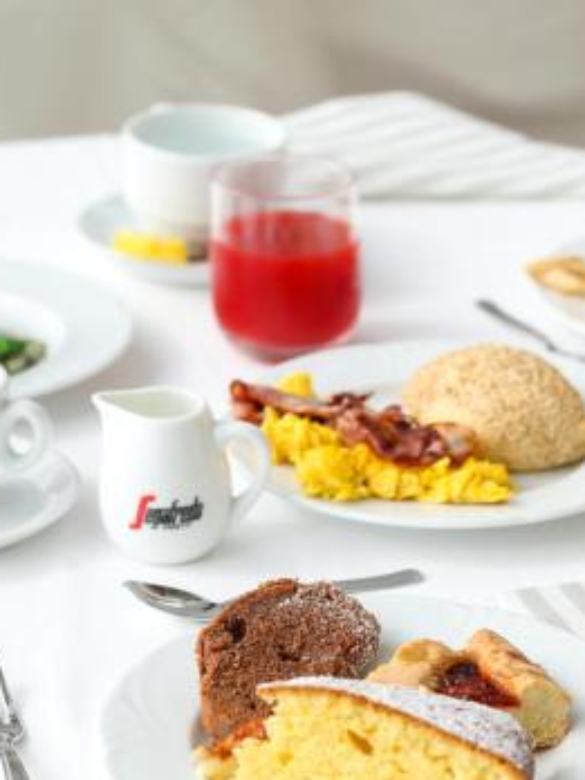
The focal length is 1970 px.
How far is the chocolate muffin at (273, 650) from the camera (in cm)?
98.5
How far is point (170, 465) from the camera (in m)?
1.134
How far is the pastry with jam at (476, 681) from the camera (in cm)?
96.4
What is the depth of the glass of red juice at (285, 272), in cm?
146.1
